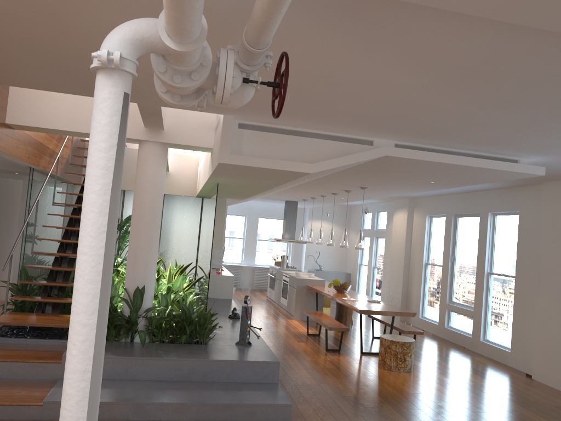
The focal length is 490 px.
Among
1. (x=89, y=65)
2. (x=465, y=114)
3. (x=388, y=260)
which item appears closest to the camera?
(x=89, y=65)

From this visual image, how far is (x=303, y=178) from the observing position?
18.5ft

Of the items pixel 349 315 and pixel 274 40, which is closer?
pixel 274 40

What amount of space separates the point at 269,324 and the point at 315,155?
4994 mm

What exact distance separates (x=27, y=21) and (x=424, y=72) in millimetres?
2277

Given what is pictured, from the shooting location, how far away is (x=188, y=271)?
9.70 metres

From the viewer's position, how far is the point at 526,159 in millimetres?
5235

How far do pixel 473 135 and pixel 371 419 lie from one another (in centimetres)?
281

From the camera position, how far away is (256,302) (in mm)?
11693

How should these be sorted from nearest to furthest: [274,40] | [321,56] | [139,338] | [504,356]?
[274,40], [321,56], [139,338], [504,356]

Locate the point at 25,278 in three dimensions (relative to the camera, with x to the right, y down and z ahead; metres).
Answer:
(-3.17, 0.85, 6.04)

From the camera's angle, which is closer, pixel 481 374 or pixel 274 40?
pixel 274 40

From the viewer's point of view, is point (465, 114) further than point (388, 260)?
No

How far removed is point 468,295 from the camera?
858 centimetres

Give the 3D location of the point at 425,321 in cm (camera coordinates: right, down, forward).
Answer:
(292, 223, 976)

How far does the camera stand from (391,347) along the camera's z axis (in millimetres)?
6426

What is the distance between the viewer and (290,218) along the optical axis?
12.0 metres

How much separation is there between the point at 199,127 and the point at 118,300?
2.36 meters

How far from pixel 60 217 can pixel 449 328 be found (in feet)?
23.8

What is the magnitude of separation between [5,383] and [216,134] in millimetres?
3071

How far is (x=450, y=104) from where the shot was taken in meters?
3.52

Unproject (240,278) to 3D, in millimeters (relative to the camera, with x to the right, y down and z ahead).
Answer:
(-1166, 1986, 14260)

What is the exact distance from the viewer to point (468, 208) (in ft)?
28.5
